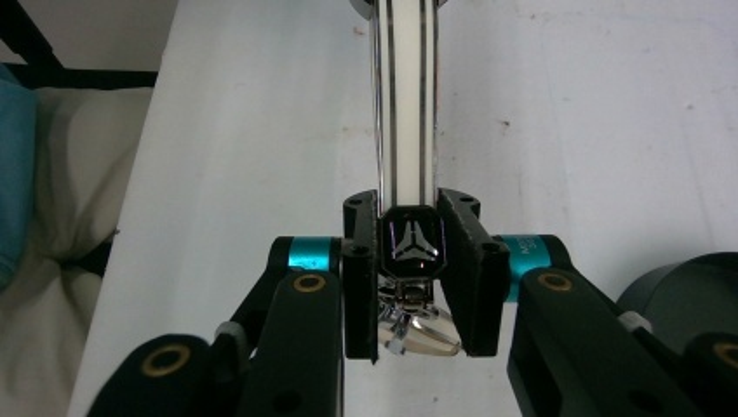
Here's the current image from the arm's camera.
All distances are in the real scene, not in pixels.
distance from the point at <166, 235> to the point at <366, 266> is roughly 203 mm
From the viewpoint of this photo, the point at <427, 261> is 95 mm away.
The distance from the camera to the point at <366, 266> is 77 mm.
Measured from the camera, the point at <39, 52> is 574 mm away.
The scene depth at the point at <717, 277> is 246 mm.
